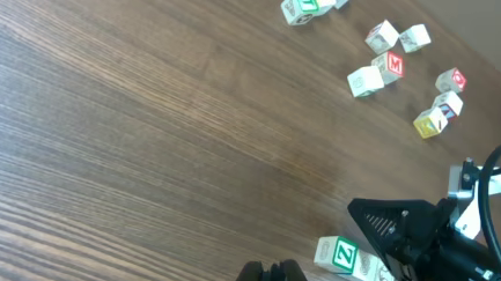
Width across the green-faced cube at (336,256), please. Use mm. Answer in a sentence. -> The physical width of the green-faced cube at (336,256) comes out to 40 mm.
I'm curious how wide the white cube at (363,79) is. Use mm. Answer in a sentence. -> The width of the white cube at (363,79) is 37 mm.
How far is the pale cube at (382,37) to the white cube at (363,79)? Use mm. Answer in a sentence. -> The distance separating the pale cube at (382,37) and the white cube at (363,79) is roughly 84 mm.
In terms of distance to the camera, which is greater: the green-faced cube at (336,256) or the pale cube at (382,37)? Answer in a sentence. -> Measured from the camera, the farther of the green-faced cube at (336,256) and the pale cube at (382,37) is the pale cube.
